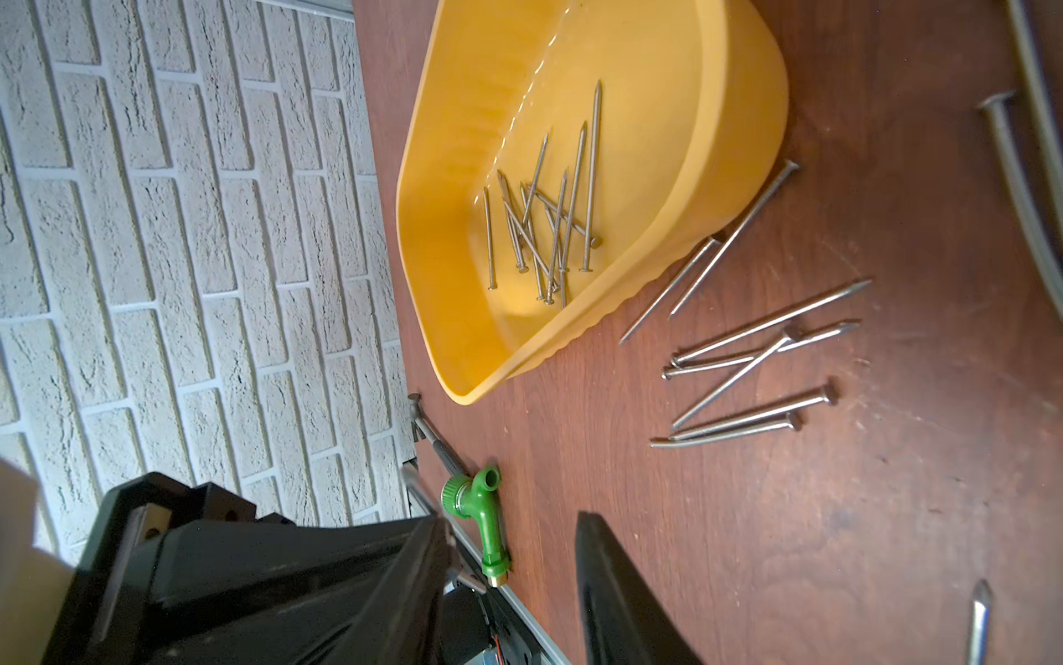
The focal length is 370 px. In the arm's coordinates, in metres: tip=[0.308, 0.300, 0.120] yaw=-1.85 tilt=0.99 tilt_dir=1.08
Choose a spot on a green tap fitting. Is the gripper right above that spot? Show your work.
Green tap fitting: at (470, 500)
Spot straight below the gripper: (737, 415)
Offset right in the picture ≈ -0.214 m
Offset up in the picture ≈ -0.179 m
Picture right, in the arm's axes = (cos(yaw), sin(yaw)) = (cos(-1.85), sin(-1.85)) = (-0.276, -0.961)
Picture up, in the arm's axes = (-sin(yaw), cos(yaw)) = (0.961, -0.276)
Move = offset right × picture right + offset up × picture up = -0.214 × (-0.276, -0.961) + (-0.179) × (0.961, -0.276) = (-0.113, 0.255) m
Target = tip + move = (0.308, 0.300) + (-0.113, 0.255) = (0.195, 0.555) m
Distance to move = √((-0.113)² + 0.255²) = 0.279 m
Lined up (within 0.02 m)? 0.279 ≥ 0.02, so no
